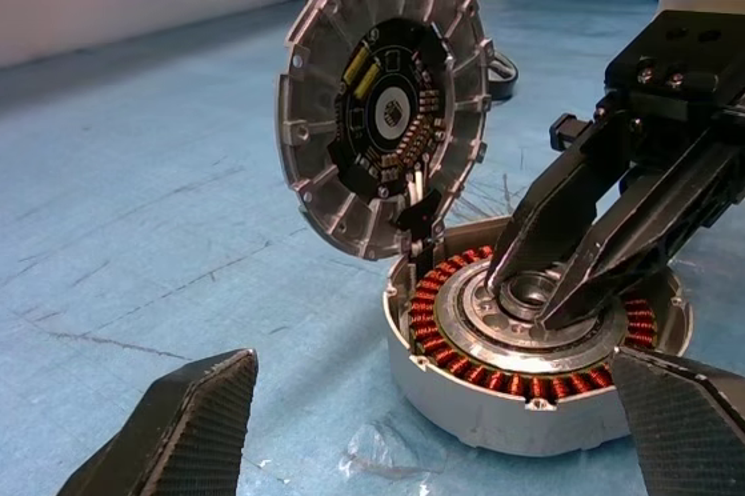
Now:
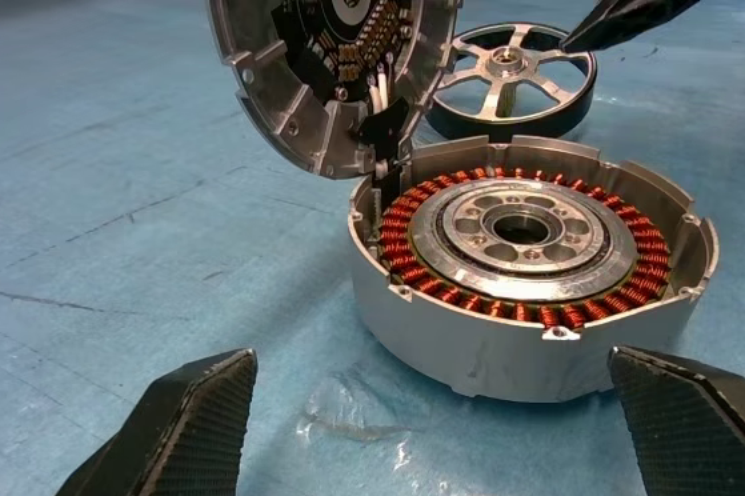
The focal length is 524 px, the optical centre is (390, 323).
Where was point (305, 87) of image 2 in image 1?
[353, 195]
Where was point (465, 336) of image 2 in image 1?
[470, 401]
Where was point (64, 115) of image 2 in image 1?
[158, 178]
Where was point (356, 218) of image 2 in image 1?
[391, 292]
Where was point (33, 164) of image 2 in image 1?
[135, 225]
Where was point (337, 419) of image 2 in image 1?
[372, 459]
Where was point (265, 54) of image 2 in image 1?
[321, 177]
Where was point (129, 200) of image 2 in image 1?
[211, 260]
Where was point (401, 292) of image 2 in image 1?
[419, 362]
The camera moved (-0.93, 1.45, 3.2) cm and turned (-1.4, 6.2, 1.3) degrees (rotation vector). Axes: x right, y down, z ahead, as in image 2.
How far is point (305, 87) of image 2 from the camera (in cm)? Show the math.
In image 1: (353, 195)
Lens distortion: small
With the camera's turn undone = (353, 195) rotated by (1.4, -6.2, -1.3) degrees = (292, 181)
Disparity in y = 181 - 87 = 94 px
Pixels from centre = 181 - 323 = -142 px
Depth = (focal length * move down - pixels from centre * move ahead) / disparity = (524 * 1.45 - (-142) * 3.2) / 94 = (759.8 - (-454.4)) / 94 = 1214.2 / 94 = 12.9 cm
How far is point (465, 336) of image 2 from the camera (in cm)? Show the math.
In image 1: (470, 401)
Lens distortion: small
With the camera's turn undone = (470, 401) rotated by (1.4, -6.2, -1.3) degrees = (414, 386)
Disparity in x = 414 - 465 = -51 px
Pixels from centre = 414 - 390 = 24 px
Depth = (focal length * move right - pixels from centre * move ahead) / disparity = (524 * (-0.93) - 24 * 3.2) / (-51) = (-487.32 - 76.8) / (-51) = -564.12 / (-51) = 11.1 cm
